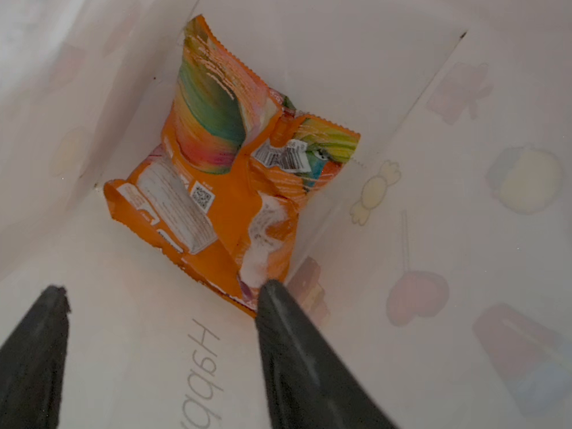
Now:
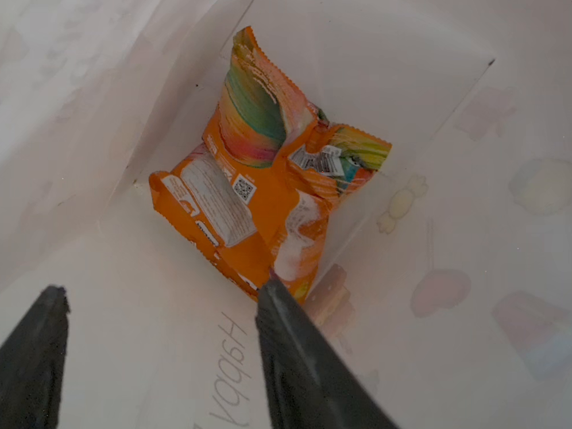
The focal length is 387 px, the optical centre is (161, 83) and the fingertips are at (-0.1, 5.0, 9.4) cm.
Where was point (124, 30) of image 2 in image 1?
[35, 45]
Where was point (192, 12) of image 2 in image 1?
[135, 5]
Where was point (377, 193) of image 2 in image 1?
[348, 182]
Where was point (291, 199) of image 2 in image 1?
[253, 205]
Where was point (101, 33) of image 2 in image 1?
out of view
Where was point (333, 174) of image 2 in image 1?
[299, 171]
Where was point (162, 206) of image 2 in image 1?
[121, 215]
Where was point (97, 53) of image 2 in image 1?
[0, 78]
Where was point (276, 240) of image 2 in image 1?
[240, 249]
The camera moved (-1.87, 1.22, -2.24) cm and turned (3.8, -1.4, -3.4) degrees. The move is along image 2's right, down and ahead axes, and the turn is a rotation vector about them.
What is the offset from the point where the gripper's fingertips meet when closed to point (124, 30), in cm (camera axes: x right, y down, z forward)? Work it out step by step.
In image 1: (35, 45)
Lens distortion: small
Without the rotation = (35, 45) rotated by (-3.8, 1.4, 3.4) degrees = (48, 64)
Disparity in x = 48 − 124 = -76 px
Pixels from centre = 48 − 161 = -113 px
Depth = (focal length × move right − pixels from centre × move ahead) / disparity = (387 × (-1.87) − (-113) × (-2.24)) / (-76) = (-723.69 − 253.12) / (-76) = -976.81 / (-76) = 12.9 cm
Right of the camera ≈ -1.2 cm
Down from the camera ≈ -1.6 cm
Offset = (right, down, depth) − fingertips = (-1.2, -1.6, 12.9) − (-0.1, 5.0, 9.4) = (-1.1, -6.6, 3.5) cm
Between the fingers? no
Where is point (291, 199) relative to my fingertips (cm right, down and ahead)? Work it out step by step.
In image 1: (253, 205)
Lens distortion: small
Without the rotation = (253, 205) rotated by (-3.8, 1.4, 3.4) degrees = (257, 240)
Disparity in y = 240 − 199 = 41 px
Pixels from centre = 240 − 83 = 157 px
Depth = (focal length × move down − pixels from centre × move ahead) / disparity = (387 × 1.22 − 157 × (-2.24)) / 41 = (472.14 − (-351.68)) / 41 = 823.82 / 41 = 20.1 cm
Right of the camera ≈ 6.8 cm
Down from the camera ≈ 5.7 cm
Offset = (right, down, depth) − fingertips = (6.8, 5.7, 20.1) − (-0.1, 5.0, 9.4) = (6.9, 0.7, 10.7) cm
Between the fingers? no
